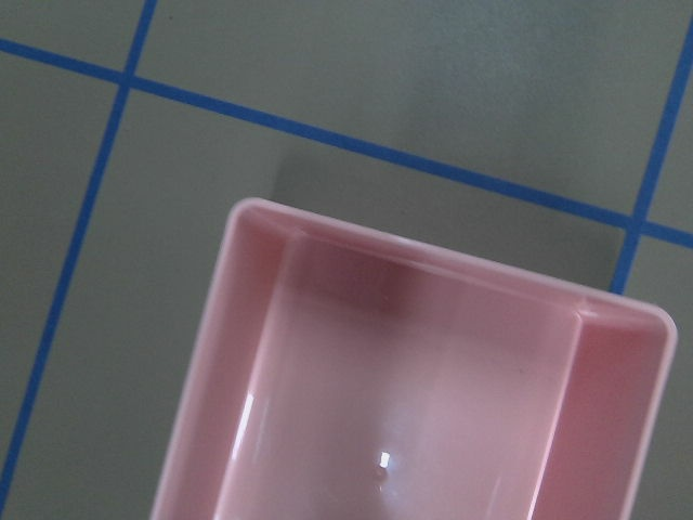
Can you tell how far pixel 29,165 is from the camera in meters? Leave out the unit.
0.412

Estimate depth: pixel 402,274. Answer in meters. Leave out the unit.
0.374

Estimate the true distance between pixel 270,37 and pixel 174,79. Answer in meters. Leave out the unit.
0.083

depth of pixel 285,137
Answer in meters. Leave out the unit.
0.389

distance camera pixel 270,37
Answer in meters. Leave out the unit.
0.393

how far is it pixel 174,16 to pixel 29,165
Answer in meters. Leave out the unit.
0.171

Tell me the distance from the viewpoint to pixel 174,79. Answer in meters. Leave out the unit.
0.400

